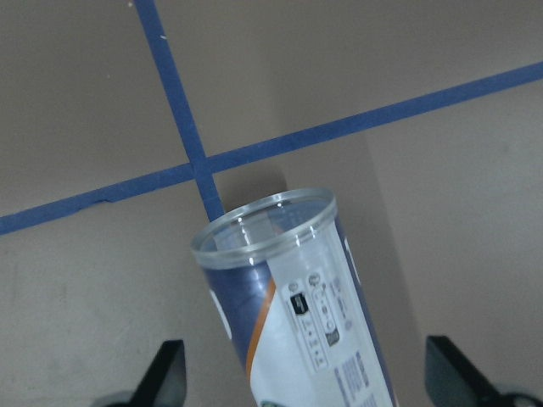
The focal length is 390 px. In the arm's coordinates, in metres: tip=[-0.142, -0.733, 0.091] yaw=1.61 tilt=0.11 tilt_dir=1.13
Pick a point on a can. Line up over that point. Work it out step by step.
Can: at (274, 258)
Going straight down, the gripper lands at: (296, 328)
Gap right in the image: about -0.010 m
Gap up in the image: about 0.033 m
Image right, in the arm's axes = (cos(yaw), sin(yaw)) = (cos(1.61), sin(1.61)) = (-0.039, 0.999)
Image up, in the arm's axes = (-sin(yaw), cos(yaw)) = (-0.999, -0.039)
Move = gap right * image right + gap up * image up = -0.010 * (-0.039, 0.999) + 0.033 * (-0.999, -0.039) = (-0.033, -0.011) m
Target = tip + move = (-0.142, -0.733) + (-0.033, -0.011) = (-0.175, -0.744) m
Distance to move = sqrt((-0.033)^2 + (-0.011)^2) = 0.035 m
Lined up to begin with (within 0.02 m)? 0.035 >= 0.02, so no
